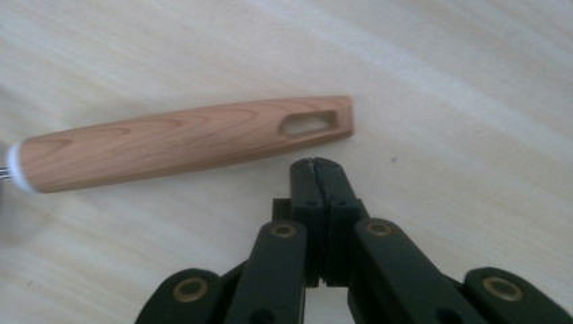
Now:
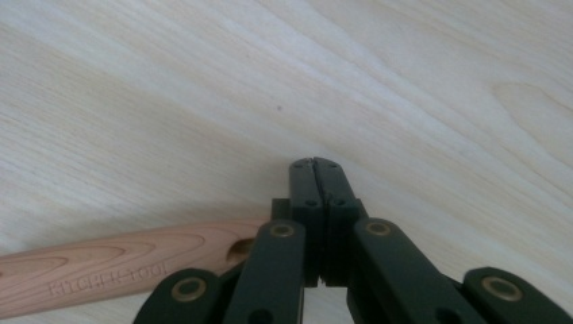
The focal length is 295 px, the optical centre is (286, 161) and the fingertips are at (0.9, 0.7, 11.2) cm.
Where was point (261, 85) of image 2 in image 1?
out of view
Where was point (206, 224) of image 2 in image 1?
[258, 102]
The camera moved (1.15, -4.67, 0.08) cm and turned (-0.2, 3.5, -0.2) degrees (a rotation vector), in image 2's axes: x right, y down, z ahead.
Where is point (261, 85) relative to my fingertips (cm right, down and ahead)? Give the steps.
In image 1: out of view, so can't triangulate
Estimated depth ≈ 12.0 cm
Right of the camera = (x − centre x) × depth ÷ focal length = (261 − 286) × 12.0 ÷ 295 = -1.0 cm
Down from the camera = (y − centre y) × depth ÷ focal length = (85 − 161) × 12.0 ÷ 295 = -3.1 cm
From the fingertips = (right, down, depth) − fingertips = (-1.0, -3.1, 12.0) − (0.9, 0.7, 11.2) = (-1.9, -3.8, 0.8) cm
Would the fingertips close on that exact spot? no
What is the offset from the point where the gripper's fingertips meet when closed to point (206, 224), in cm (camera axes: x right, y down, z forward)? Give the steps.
In image 1: (258, 102)
Lens distortion: small
Corrected for the turn = (258, 102) rotated by (0.2, -3.5, 0.2) degrees = (240, 100)
Parallax in y = 100 − 224 = -124 px
Pixels from centre = 100 − 161 = -61 px
Depth = (focal length × move down − pixels from centre × move ahead) ÷ parallax = (295 × (-4.67) − (-61) × 0.08) ÷ (-124) = (-1377.65 − (-4.88)) ÷ (-124) = -1372.77 ÷ (-124) = 11.1 cm
Right of the camera = (x − centre x) × depth ÷ focal length = (206 − 286) × 11.1 ÷ 295 = -3.0 cm
Down from the camera = (y − centre y) × depth ÷ focal length = (224 − 161) × 11.1 ÷ 295 = 2.4 cm
From the fingertips = (right, down, depth) − fingertips = (-3.0, 2.4, 11.1) − (0.9, 0.7, 11.2) = (-3.9, 1.7, -0.1) cm
Would the fingertips close on that exact spot? maybe
